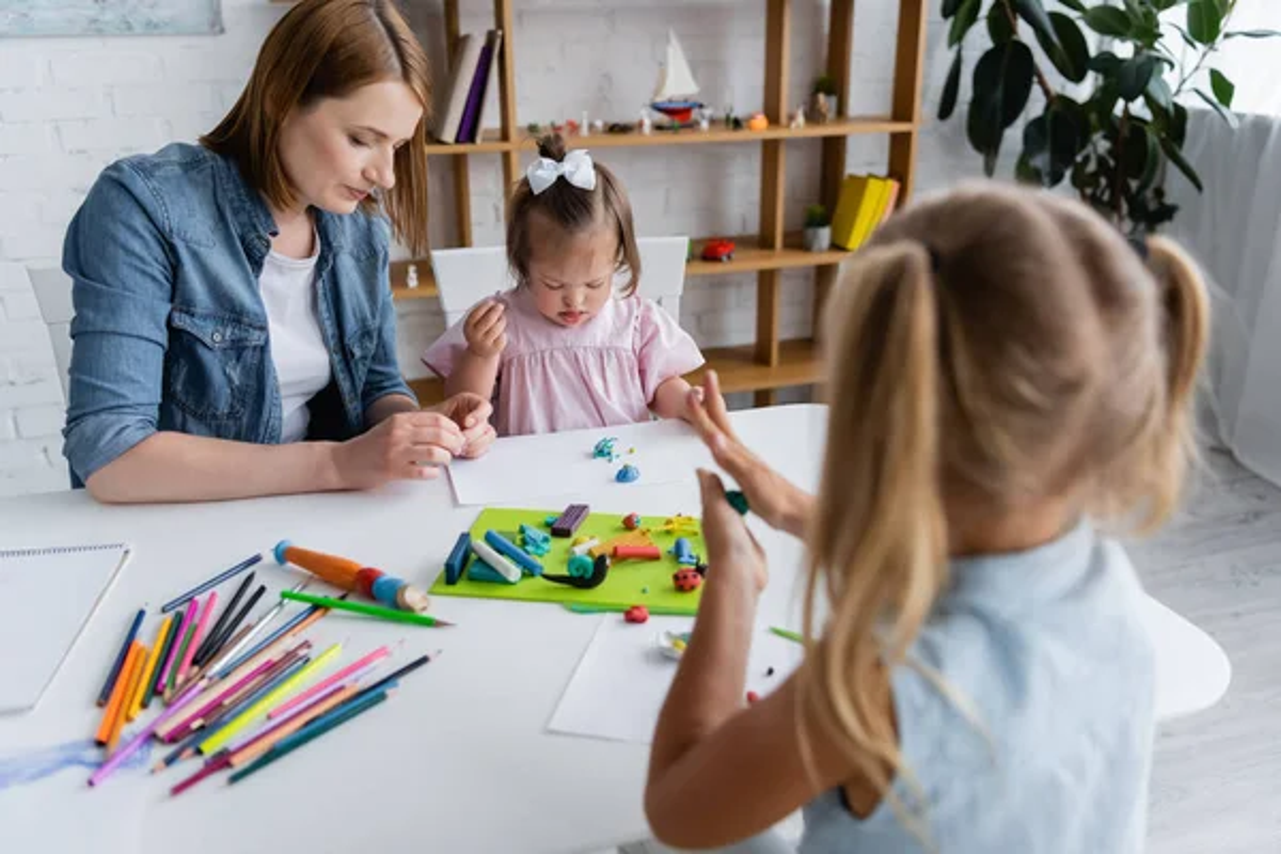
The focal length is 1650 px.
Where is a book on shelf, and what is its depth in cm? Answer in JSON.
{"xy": [468, 88], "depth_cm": 313.0}
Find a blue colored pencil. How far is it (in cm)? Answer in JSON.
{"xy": [308, 735], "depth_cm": 137.3}
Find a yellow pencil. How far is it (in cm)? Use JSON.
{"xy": [265, 703], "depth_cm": 141.3}
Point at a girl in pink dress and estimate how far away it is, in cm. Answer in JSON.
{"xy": [568, 314], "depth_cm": 219.3}
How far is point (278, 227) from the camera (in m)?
1.953
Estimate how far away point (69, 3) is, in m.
3.008
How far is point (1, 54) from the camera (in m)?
3.012
